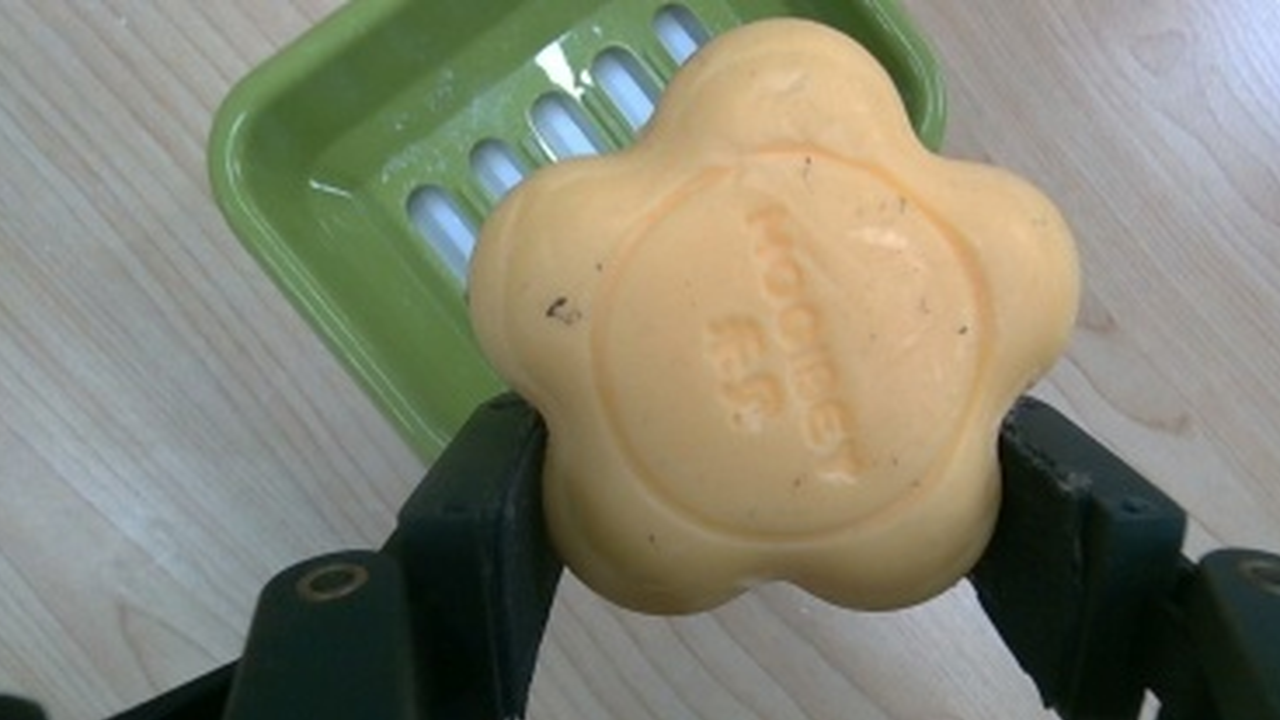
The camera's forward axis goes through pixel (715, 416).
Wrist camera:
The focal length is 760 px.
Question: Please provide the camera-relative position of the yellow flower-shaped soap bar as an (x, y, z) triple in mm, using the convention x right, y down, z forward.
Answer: (5, -11, 66)

